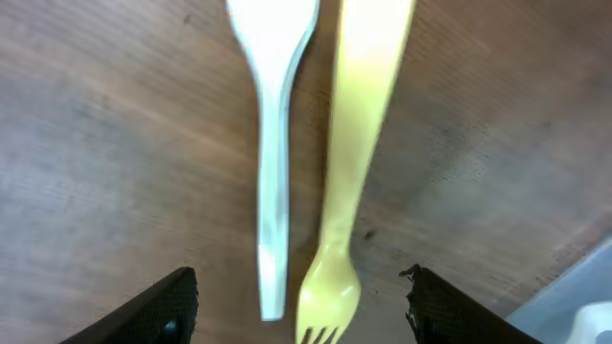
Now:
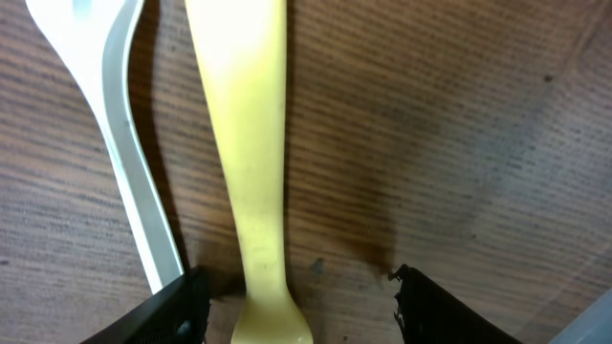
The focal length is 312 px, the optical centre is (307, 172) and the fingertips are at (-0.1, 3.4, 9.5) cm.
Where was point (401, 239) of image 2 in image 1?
[429, 228]
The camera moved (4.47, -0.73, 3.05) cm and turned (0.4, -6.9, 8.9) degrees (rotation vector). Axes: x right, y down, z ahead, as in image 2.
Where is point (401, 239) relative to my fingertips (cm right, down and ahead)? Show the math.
Match in image 1: (429, 228)
Lens distortion: small
With the camera's turn undone = (429, 228) rotated by (-0.4, 6.9, -8.9) degrees = (483, 210)
Disparity in x = 483 - 401 = 82 px
Pixels from centre = 483 - 307 = 176 px
Depth = (focal length · move right - pixels from centre · move ahead) / disparity = (312 · 4.47 - 176 · 3.05) / 82 = (1394.64 - 536.8) / 82 = 857.84 / 82 = 10.5 cm
Right of the camera = (x - centre x) · depth / focal length = (401 - 307) · 10.5 / 312 = 3.2 cm
Down from the camera = (y - centre y) · depth / focal length = (239 - 172) · 10.5 / 312 = 2.3 cm
From the fingertips = (right, down, depth) - fingertips = (3.2, 2.3, 10.5) - (-0.1, 3.4, 9.5) = (3.3, -1.1, 1.0) cm
Between the fingers? maybe
